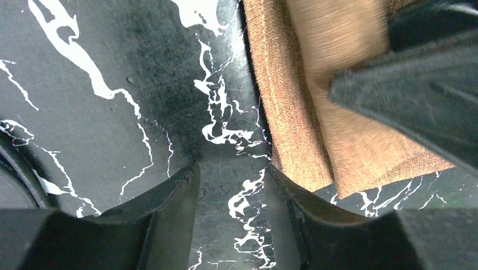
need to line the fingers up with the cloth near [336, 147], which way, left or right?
right
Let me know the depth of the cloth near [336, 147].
about 143 millimetres
